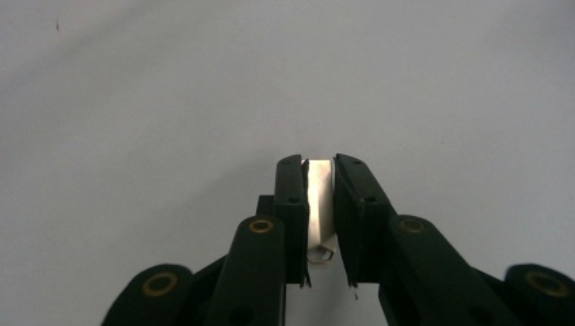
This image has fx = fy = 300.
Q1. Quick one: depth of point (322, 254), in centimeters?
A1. 9

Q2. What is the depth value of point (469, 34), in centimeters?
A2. 16

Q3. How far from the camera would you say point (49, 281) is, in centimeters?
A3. 10

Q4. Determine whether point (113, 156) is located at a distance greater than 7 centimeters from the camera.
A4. yes

